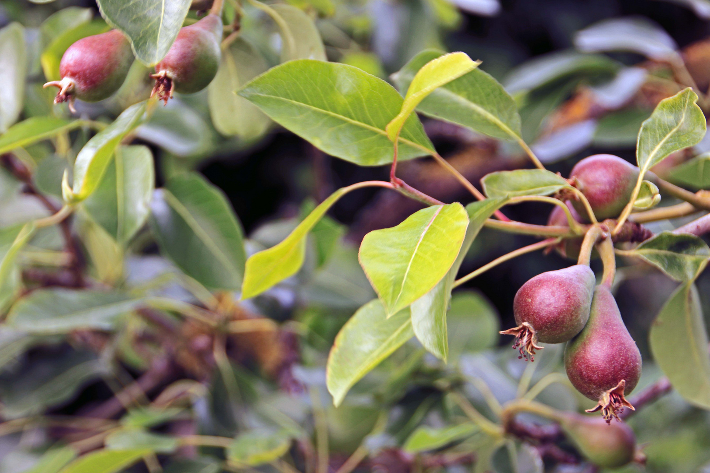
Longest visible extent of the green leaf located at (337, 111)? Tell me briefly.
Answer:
Best guess, 61 mm.
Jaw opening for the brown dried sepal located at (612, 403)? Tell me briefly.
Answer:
Around 10 mm, I'd say.
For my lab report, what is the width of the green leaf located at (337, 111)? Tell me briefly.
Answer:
Roughly 27 mm.
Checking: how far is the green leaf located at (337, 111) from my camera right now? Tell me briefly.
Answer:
Somewhere near 219 mm.
